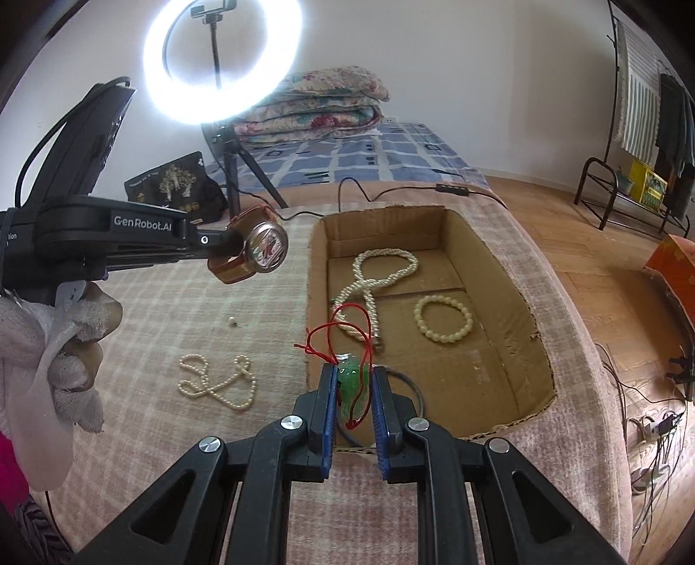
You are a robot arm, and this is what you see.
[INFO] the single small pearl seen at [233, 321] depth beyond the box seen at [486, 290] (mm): 37
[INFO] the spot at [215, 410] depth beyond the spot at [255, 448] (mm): 147
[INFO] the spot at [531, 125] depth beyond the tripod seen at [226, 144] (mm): 770
